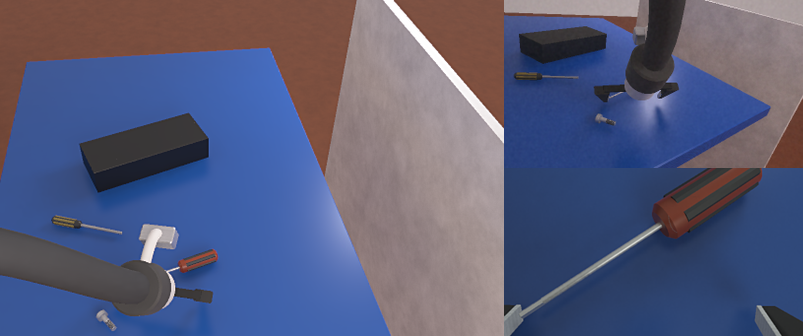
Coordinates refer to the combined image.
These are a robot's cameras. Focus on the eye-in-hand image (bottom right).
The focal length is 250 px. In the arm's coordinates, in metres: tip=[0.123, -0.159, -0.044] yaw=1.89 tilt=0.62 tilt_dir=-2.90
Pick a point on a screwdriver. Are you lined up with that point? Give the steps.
Screwdriver: pixel (683, 209)
Spot straight below the gripper: (640, 313)
Gap right in the image: about 0.018 m
Gap up in the image: about 0.046 m
Image right, in the arm's axes = (cos(yaw), sin(yaw)) = (cos(1.89), sin(1.89)) = (-0.314, 0.949)
Image up, in the arm's axes = (-sin(yaw), cos(yaw)) = (-0.949, -0.314)
Move = gap right * image right + gap up * image up = 0.018 * (-0.314, 0.949) + 0.046 * (-0.949, -0.314) = (-0.049, 0.003) m
New position = tip + move = (0.123, -0.159) + (-0.049, 0.003) = (0.074, -0.156) m
Length of the move = sqrt((-0.049)^2 + 0.003^2) = 0.049 m
Lined up (within 0.02 m)? 0.049 >= 0.02, so no
